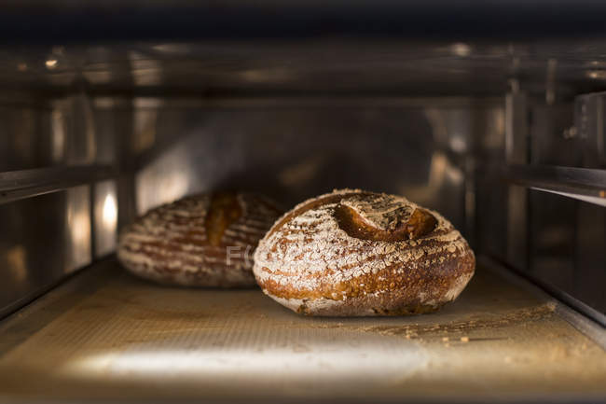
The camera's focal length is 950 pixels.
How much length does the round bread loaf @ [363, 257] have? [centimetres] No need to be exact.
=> Roughly 22cm at its longest.
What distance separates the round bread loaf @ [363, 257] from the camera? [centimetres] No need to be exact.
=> Estimated at 93cm.
